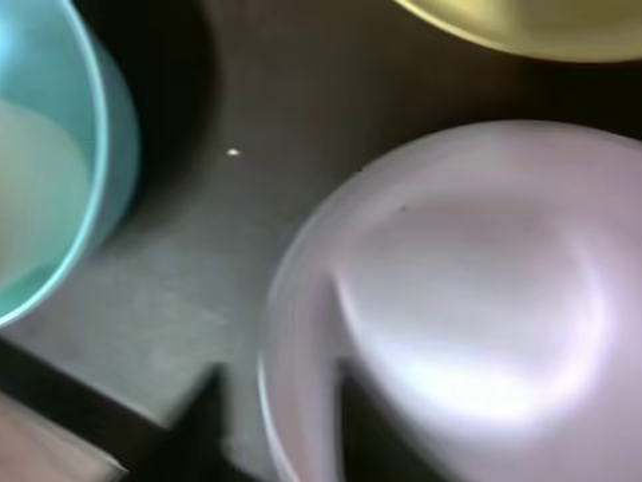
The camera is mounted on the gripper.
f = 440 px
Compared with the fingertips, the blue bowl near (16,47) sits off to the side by 94 millimetres to the left.
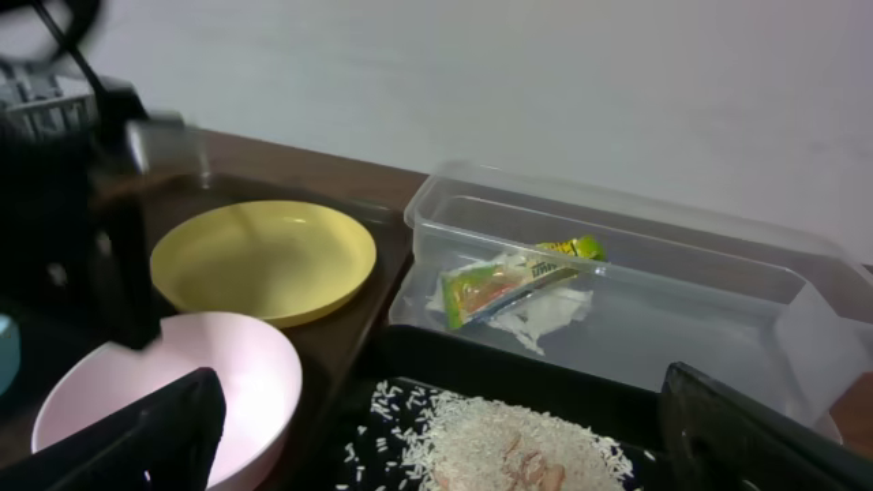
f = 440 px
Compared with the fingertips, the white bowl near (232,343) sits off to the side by 124 millimetres to the left.
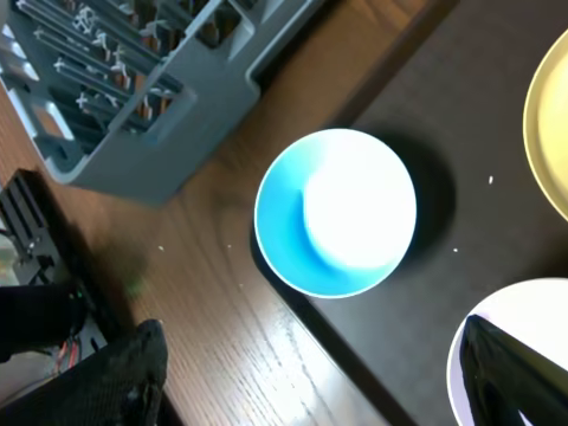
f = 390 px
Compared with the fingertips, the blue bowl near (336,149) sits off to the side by 22 millimetres to the right.
